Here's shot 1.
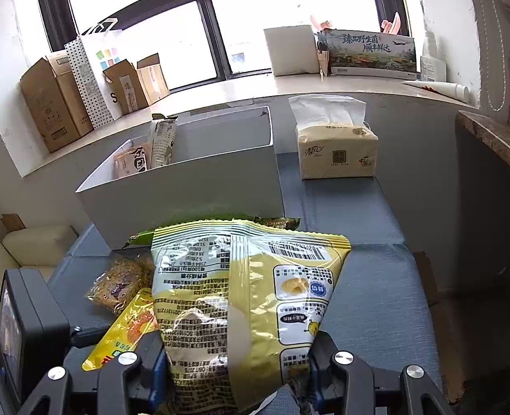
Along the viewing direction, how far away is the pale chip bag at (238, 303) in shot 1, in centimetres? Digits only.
8.6
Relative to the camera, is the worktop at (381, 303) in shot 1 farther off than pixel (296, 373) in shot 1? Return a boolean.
true
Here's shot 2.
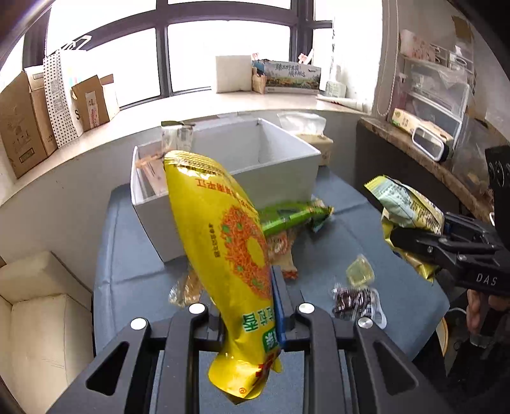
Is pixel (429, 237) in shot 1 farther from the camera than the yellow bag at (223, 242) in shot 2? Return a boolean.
true
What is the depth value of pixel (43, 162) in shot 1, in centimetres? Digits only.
67.2
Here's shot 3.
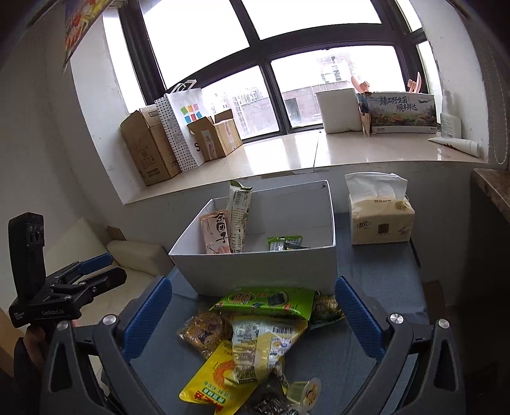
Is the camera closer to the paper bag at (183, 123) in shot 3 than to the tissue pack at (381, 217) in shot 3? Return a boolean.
false
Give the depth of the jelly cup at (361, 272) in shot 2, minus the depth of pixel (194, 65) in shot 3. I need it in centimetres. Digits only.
-61.3
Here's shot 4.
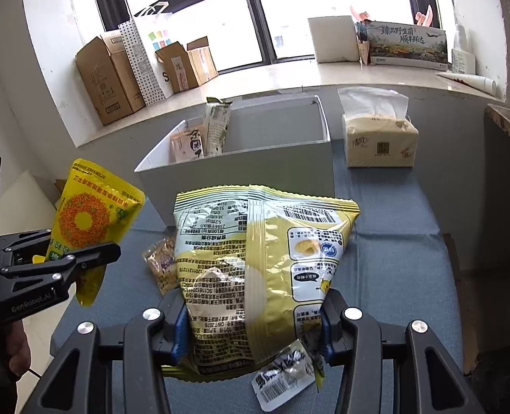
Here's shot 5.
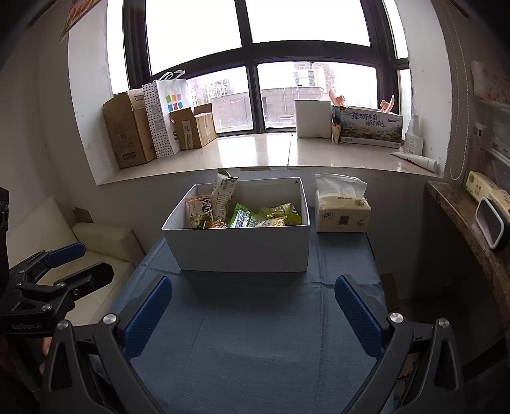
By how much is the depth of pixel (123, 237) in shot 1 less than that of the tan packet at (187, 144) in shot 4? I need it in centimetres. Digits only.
6.2
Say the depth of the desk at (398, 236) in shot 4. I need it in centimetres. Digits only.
26.3
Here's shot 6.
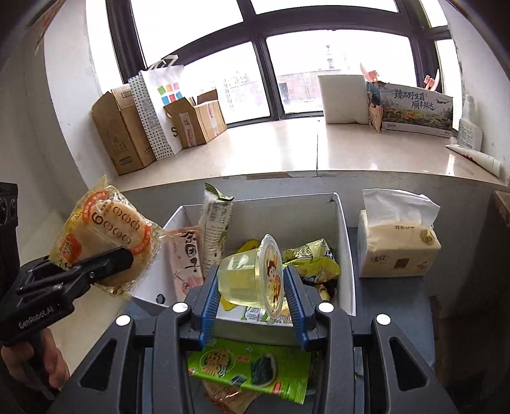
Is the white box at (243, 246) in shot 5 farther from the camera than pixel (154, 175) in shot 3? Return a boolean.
false
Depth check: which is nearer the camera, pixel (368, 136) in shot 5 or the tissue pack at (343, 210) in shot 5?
tissue pack at (343, 210) in shot 5
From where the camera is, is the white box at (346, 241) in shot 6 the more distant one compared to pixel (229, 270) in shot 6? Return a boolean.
true
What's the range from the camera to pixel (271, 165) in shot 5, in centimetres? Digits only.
54.7
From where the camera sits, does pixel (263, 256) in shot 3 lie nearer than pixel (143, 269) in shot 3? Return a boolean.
true
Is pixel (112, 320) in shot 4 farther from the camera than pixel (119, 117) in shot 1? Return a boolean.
false
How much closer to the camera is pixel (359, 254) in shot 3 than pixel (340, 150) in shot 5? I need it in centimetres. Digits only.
28.0
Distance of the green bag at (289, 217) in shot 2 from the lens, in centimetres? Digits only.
26.0
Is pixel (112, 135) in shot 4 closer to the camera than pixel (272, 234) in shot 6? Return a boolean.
false
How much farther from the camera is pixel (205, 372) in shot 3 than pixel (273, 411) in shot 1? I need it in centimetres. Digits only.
6.7
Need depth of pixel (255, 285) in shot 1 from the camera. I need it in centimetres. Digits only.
9.1
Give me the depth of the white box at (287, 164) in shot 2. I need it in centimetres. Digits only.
27.2
